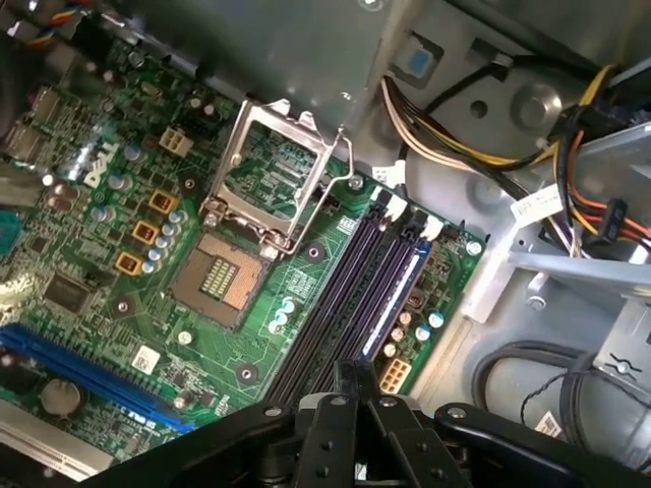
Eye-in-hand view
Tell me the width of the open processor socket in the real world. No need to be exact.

4 centimeters.

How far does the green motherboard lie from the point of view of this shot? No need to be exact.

21 centimeters.

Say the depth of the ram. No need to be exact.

18 centimeters.

